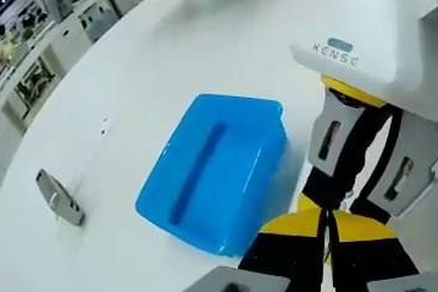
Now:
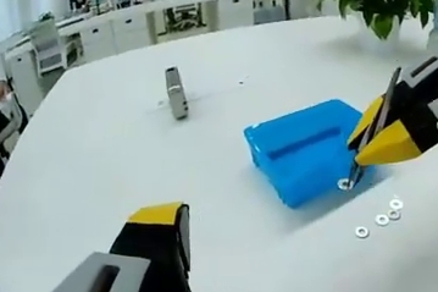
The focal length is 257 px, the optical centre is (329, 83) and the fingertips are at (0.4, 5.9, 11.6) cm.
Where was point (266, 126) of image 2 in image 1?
[153, 180]
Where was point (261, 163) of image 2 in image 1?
[174, 231]
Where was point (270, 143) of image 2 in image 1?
[167, 199]
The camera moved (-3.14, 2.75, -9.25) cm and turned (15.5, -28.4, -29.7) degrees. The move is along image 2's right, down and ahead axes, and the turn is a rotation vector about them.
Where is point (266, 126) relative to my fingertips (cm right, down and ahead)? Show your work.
Match in image 1: (153, 180)
Lens distortion: too large to triangulate
Depth by eye ≈ 35.2 cm
Right of the camera ≈ -8.9 cm
Down from the camera ≈ 6.1 cm
Offset = (right, down, depth) - fingertips = (-8.9, 6.1, 35.2) - (0.4, 5.9, 11.6) = (-9.3, 0.2, 23.6) cm
Between the fingers? no
